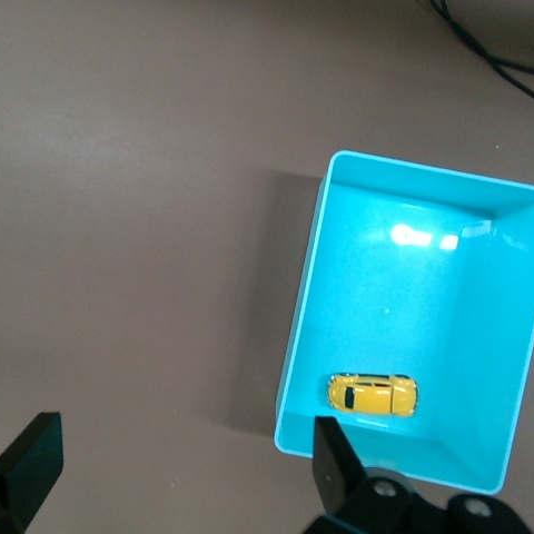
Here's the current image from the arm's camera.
<question>The gripper needs to line up with the yellow beetle car; what side-to-side move does that take in mm?</question>
<answer>Probably 176 millimetres to the right.</answer>
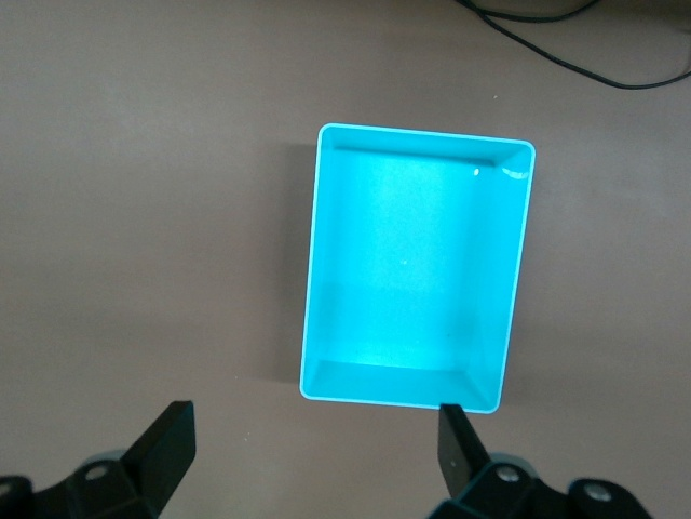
<question>The gripper needs to line up with the turquoise bin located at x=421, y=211; what side-to-side move does that take in mm?</question>
<answer>Probably 114 millimetres to the right.</answer>
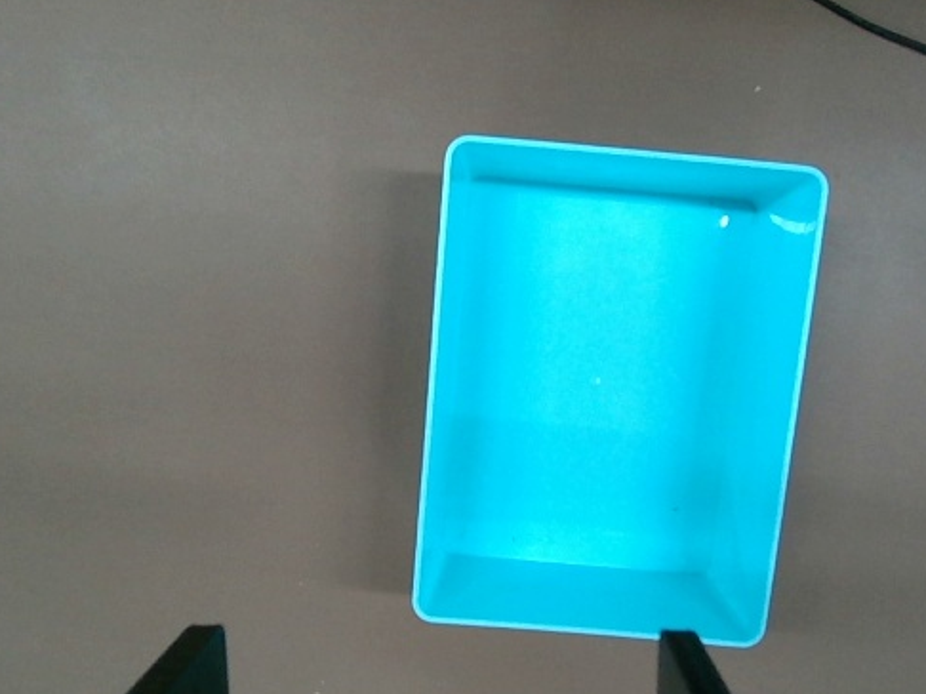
<question>The gripper needs to line up with the turquoise bin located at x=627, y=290; what side-to-side move does that take in mm?</question>
<answer>Probably 114 millimetres to the right.</answer>
